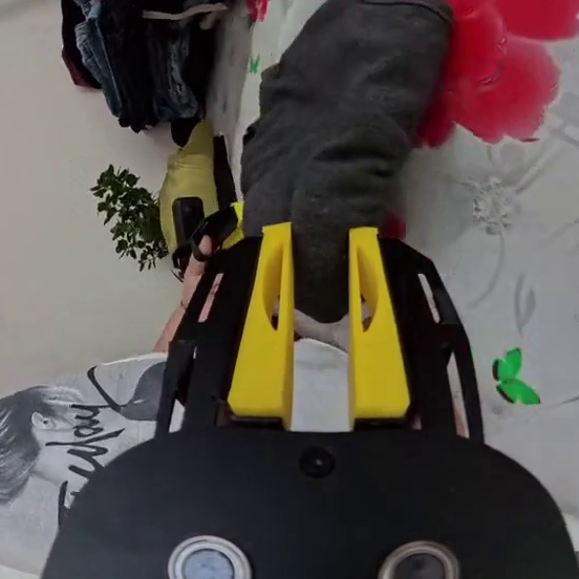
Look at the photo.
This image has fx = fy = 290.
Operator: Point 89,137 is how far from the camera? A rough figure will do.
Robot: 116 cm.
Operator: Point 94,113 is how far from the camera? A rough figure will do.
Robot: 114 cm.
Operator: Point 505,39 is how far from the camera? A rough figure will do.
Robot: 8 cm.
